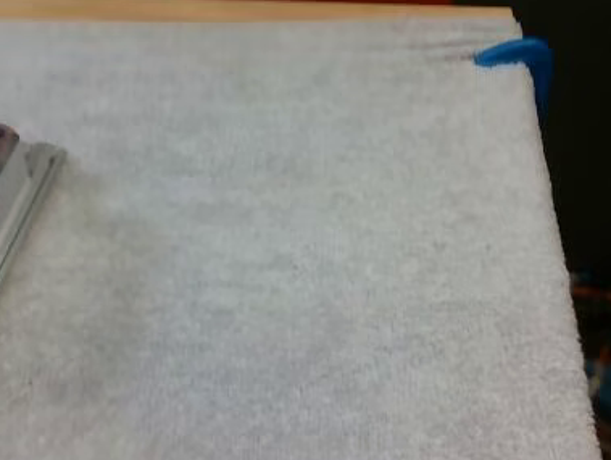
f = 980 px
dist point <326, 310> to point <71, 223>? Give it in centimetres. 17.0 cm
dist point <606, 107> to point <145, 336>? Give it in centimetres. 87.0 cm
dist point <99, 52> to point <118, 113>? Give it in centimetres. 8.3 cm
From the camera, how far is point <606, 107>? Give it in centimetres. 123.8 cm
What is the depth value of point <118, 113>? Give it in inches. 27.0 in
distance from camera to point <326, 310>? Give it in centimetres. 54.5 cm
